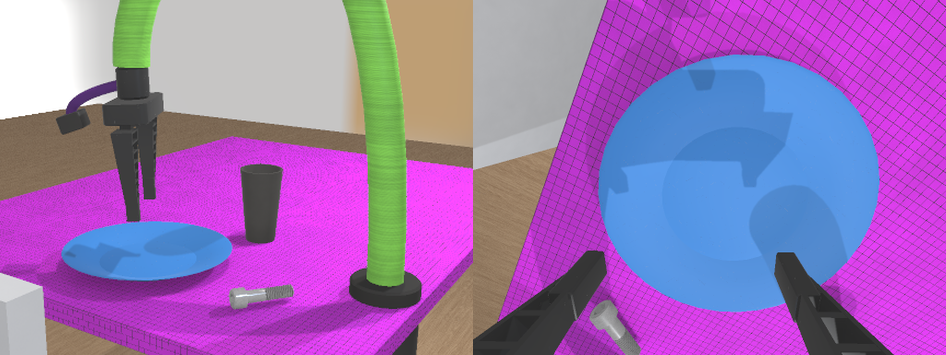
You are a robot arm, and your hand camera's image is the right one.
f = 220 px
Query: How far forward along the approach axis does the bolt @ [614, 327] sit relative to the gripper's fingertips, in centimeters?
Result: 8.0 centimeters.
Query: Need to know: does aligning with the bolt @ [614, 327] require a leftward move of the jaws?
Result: Yes.
